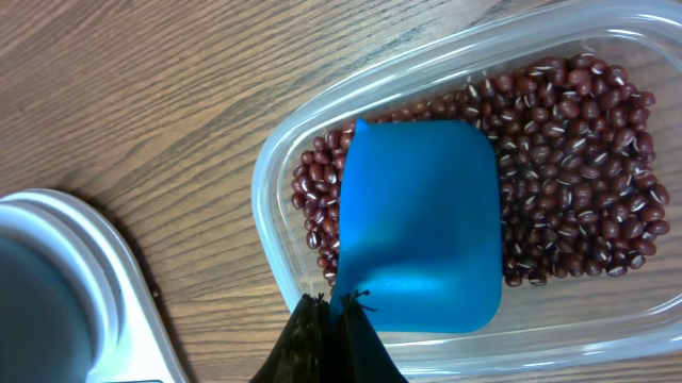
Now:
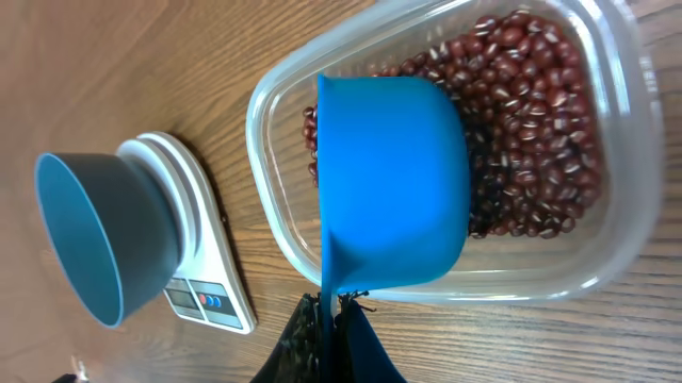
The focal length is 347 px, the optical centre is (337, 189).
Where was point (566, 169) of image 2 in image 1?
[633, 207]
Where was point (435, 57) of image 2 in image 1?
[474, 96]
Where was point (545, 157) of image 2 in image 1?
[608, 196]
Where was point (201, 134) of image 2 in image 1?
[115, 188]
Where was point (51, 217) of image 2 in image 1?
out of view
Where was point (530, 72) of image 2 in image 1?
[591, 113]
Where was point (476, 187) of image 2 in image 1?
[523, 233]
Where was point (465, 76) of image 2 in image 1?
[509, 114]
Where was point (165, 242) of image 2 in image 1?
[75, 344]
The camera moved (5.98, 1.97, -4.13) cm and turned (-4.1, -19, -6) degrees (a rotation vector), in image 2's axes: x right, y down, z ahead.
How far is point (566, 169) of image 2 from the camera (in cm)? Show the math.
Match in image 1: (633, 207)
Lens distortion: small
Without the rotation = (633, 207) rotated by (4.1, 19, 6) degrees = (917, 238)
Shift in x = 917 - 566 = 351 px
Pixels from centre = 917 - 337 = 580 px
Depth = (focal length × move right - pixels from centre × move ahead) / shift = (347 × 5.98 - 580 × (-4.13)) / 351 = (2075.06 - (-2395.4)) / 351 = 4470.46 / 351 = 12.7 cm
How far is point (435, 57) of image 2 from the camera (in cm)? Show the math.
Match in image 1: (474, 96)
Lens distortion: small
Without the rotation = (474, 96) rotated by (4.1, 19, 6) degrees = (654, 69)
Shift in x = 654 - 435 = 219 px
Pixels from centre = 654 - 337 = 317 px
Depth = (focal length × move right - pixels from centre × move ahead) / shift = (347 × 5.98 - 317 × (-4.13)) / 219 = (2075.06 - (-1309.21)) / 219 = 3384.27 / 219 = 15.5 cm
